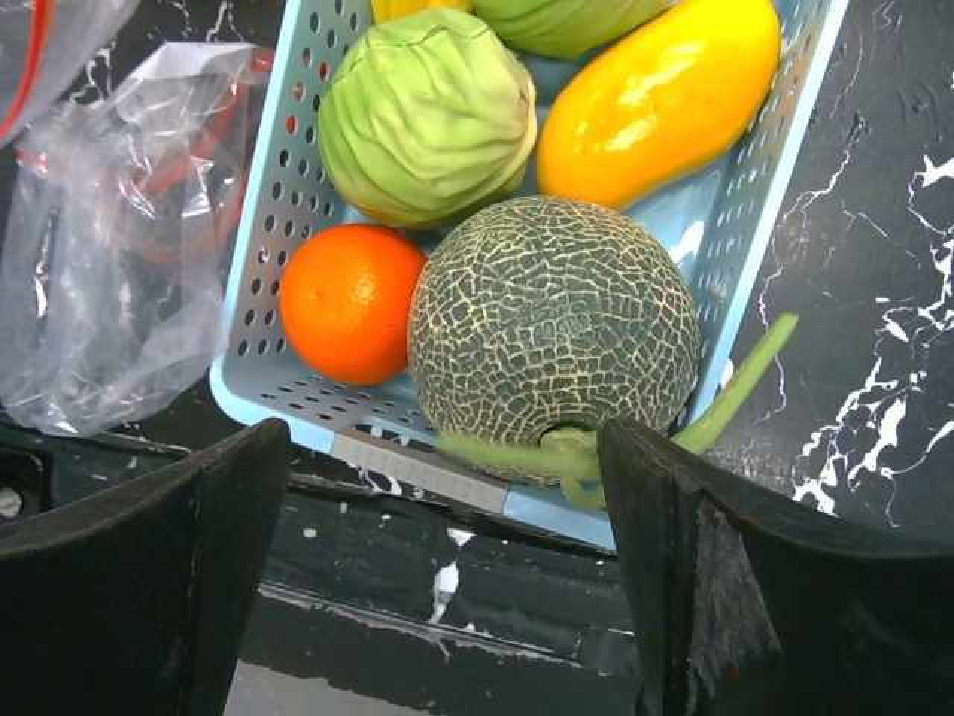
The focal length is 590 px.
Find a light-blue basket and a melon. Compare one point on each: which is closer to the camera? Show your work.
Light-blue basket: at (713, 220), depth: about 29.1 cm
Melon: at (555, 324), depth: about 19.7 cm
Comparison: 19.7 < 29.1
Closer to the camera: melon
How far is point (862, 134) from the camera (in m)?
0.280
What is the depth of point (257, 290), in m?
0.273
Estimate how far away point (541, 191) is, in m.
0.276
